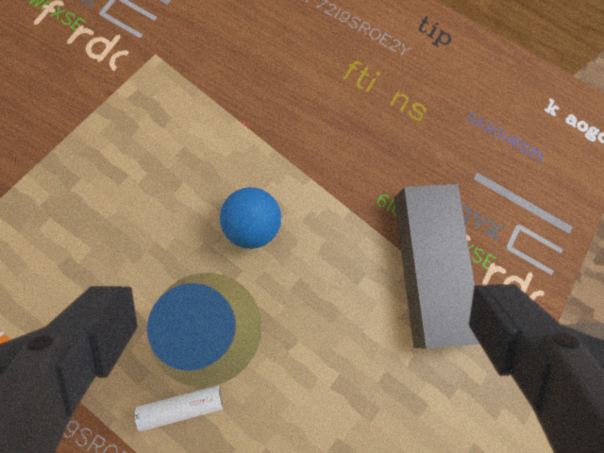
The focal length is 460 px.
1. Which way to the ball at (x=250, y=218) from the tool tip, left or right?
left
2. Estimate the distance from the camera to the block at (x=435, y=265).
29.6 cm
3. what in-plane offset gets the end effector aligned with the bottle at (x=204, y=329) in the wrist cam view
3.4 cm left, 2.8 cm down
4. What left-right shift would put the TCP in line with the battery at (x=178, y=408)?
7.3 cm left
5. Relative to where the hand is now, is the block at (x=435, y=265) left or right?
right
